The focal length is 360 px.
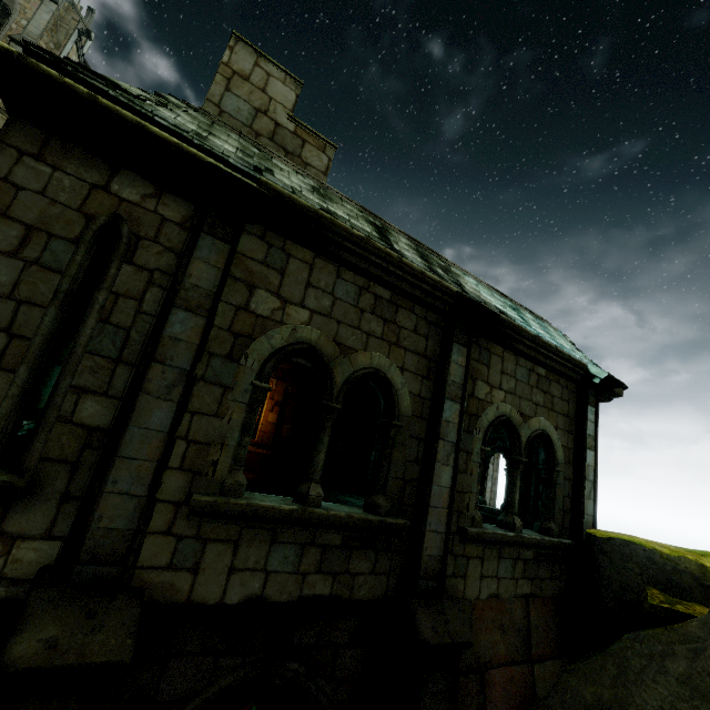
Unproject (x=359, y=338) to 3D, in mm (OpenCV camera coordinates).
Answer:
(66, -214, 4715)

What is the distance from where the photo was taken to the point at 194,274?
3.75m

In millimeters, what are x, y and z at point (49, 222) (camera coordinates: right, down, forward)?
(-2795, -1212, 3246)

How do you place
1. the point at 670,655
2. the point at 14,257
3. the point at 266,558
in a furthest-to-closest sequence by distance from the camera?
the point at 670,655 → the point at 266,558 → the point at 14,257

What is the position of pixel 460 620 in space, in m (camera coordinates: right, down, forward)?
(1.33, 3.35, 4.47)

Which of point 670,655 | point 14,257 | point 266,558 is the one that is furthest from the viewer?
point 670,655

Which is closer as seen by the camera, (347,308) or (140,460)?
(140,460)

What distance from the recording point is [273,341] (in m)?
4.08

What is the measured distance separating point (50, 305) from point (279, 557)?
130 inches

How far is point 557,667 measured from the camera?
5777mm

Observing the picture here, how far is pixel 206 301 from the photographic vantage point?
378 cm

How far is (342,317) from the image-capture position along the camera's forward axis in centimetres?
461

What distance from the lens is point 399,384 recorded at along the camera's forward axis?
4.96m

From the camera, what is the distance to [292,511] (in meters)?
3.76

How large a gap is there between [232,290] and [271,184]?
4.23 ft

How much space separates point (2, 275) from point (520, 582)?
7.71 m

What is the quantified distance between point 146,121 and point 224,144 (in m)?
1.18

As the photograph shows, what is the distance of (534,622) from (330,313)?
599 centimetres

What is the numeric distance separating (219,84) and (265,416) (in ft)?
41.3

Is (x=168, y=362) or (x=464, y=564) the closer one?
(x=168, y=362)

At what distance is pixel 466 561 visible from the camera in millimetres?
5227

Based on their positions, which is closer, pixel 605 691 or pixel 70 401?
pixel 70 401

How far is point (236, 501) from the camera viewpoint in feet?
11.5
